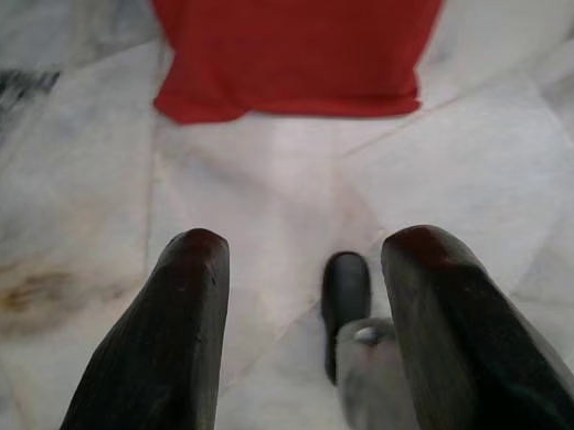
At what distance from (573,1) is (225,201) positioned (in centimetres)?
56.2

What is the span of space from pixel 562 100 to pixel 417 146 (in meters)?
0.21

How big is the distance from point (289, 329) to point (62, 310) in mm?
336

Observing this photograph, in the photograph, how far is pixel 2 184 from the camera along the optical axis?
2.130 ft

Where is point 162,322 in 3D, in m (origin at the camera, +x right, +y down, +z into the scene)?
(-0.018, 0.016, 0.064)

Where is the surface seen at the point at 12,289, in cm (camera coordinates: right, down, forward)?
(-40.7, 11.1, 64.9)

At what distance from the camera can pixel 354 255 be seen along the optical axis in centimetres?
63.2

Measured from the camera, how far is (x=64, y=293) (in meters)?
0.65

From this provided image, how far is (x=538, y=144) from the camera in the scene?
0.64 m

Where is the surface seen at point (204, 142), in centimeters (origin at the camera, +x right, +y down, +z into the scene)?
(-11.8, -10.3, 64.3)

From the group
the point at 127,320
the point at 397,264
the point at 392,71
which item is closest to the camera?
the point at 127,320

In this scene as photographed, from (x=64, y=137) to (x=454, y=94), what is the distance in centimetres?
56.3

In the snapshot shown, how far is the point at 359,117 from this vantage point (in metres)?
0.63

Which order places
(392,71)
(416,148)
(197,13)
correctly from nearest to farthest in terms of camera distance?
(197,13) → (392,71) → (416,148)

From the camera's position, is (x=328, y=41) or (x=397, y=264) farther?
(x=328, y=41)

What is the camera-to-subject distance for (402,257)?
0.303 ft

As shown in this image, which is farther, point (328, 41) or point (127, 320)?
point (328, 41)

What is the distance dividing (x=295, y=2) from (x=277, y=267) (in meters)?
0.35

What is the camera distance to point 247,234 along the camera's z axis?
0.64 m

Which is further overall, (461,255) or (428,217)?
(428,217)

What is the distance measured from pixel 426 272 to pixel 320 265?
56.8 centimetres

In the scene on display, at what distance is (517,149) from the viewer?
636 millimetres

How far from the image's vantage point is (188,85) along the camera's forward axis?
0.55 m
